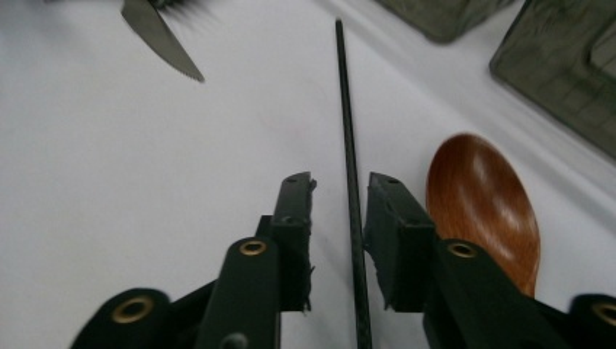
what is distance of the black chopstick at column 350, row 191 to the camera 14.8 cm
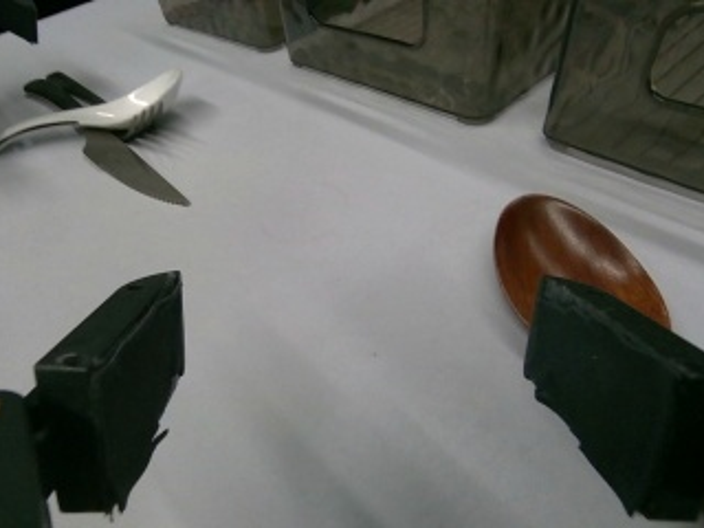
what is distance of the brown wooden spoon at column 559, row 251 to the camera 15.2 cm
